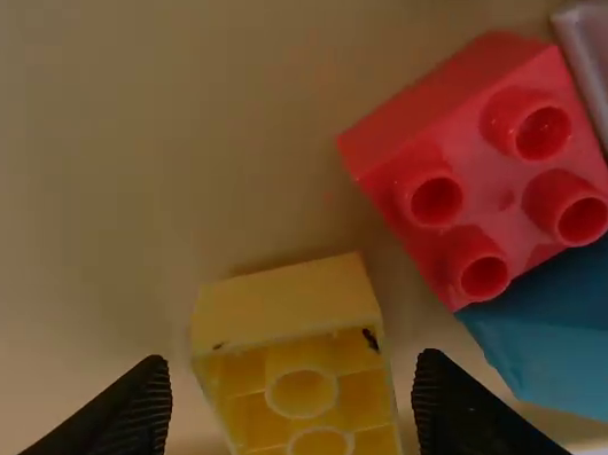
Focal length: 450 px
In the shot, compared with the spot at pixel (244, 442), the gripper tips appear higher.
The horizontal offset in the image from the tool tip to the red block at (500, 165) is 3.0 cm to the right.
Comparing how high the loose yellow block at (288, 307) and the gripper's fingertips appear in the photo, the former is higher.
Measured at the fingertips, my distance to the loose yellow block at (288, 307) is 2.2 cm.
